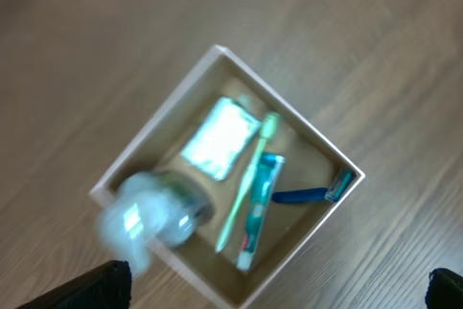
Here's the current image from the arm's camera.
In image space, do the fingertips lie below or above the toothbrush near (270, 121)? The fingertips appear below the toothbrush near (270, 121) in the picture.
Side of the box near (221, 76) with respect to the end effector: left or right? Looks like left.
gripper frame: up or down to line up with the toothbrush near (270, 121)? You'd move down.
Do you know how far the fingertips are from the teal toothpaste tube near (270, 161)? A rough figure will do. Distance is 0.29m.
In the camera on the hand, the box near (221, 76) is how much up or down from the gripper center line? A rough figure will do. You need 0.01m up.
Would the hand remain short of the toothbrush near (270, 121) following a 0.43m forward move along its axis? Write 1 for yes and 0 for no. 0
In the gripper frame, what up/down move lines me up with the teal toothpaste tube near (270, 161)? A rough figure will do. Shift 0.09m down.
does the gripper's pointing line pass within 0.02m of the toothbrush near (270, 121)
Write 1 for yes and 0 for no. 0
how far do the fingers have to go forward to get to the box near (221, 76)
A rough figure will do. Something like 0.29m.
